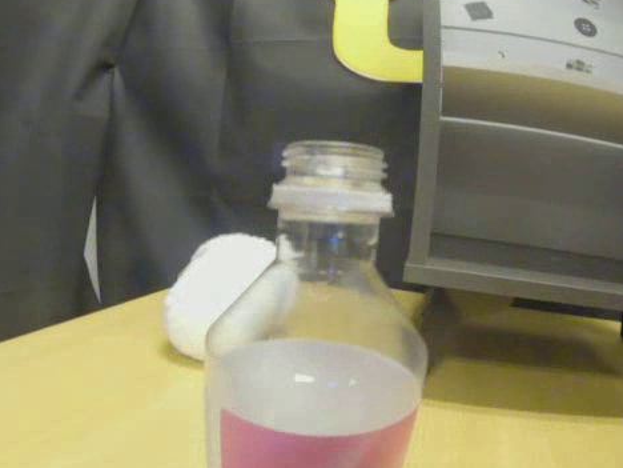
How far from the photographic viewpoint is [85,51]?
85.9cm

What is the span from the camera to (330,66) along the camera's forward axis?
2.772 ft

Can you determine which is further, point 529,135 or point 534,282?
point 529,135

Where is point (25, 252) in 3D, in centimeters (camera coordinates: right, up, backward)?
(-62.3, -3.0, -78.1)

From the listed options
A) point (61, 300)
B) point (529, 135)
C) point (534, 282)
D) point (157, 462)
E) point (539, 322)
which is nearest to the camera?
point (157, 462)

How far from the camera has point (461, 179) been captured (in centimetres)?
57.4

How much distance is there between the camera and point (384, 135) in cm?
82.2

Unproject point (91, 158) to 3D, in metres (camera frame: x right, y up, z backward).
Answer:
(-0.529, 0.222, -0.922)

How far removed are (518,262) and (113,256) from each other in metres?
0.966

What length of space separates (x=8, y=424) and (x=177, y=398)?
0.532ft

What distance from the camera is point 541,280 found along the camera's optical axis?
1.083 feet

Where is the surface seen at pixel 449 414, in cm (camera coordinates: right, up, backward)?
(12.8, -18.2, -34.1)

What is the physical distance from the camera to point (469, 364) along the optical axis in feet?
1.479

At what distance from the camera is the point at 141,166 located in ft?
3.216

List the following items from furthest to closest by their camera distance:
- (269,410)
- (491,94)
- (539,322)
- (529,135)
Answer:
(539,322) → (529,135) → (491,94) → (269,410)

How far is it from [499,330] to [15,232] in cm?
94.8

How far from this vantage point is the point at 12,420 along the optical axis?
25.8 centimetres

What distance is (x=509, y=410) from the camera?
34.3 centimetres

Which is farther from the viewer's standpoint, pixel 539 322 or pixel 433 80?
pixel 539 322

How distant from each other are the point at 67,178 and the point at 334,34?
0.703 meters

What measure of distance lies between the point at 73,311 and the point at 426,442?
908mm

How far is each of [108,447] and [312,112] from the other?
78.4 cm
